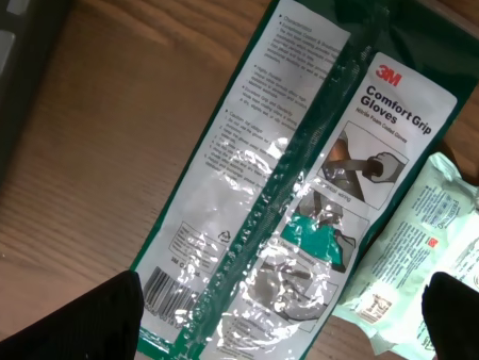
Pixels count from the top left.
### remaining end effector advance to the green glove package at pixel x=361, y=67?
6 in.

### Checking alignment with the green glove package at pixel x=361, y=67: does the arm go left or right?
Right.

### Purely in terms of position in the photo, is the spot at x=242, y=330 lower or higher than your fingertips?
Lower.

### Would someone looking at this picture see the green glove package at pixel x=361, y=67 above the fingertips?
Yes.

